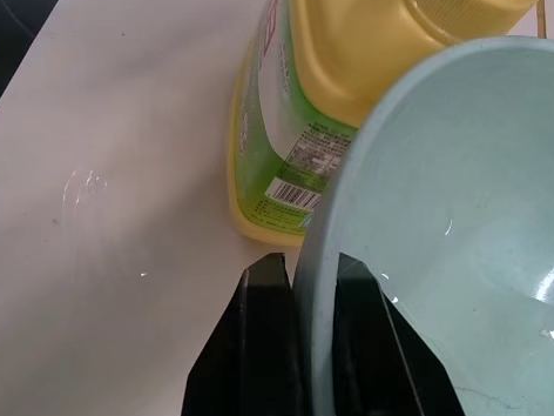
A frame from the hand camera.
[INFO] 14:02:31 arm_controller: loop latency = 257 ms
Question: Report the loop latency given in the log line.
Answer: 257 ms

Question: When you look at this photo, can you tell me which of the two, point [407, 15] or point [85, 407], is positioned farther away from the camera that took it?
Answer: point [85, 407]

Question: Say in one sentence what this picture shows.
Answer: A black gripper grasps the edge of a light blue-green bowl next to a yellow bottle with a green label on a pale surface.

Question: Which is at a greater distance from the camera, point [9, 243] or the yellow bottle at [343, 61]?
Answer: point [9, 243]

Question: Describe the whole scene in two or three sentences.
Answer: A black two-fingered gripper holds the rim of a pale blue-green bowl that fills the right side of the view. Behind it, a yellow plastic bottle with a green label and a barcode is on a pale, slightly shiny surface. A small dark area shows in the top left corner.

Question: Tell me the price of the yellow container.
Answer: Can't tell from the photo.

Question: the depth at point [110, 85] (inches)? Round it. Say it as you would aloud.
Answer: eleven inches

